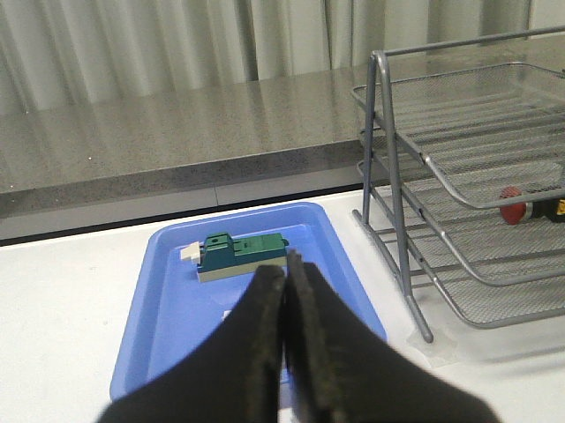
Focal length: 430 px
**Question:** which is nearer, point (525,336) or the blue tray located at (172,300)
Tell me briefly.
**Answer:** Point (525,336) is closer.

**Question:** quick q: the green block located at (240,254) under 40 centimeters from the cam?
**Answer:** No

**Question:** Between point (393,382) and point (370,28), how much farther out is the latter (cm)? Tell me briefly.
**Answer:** Close to 116 centimeters.

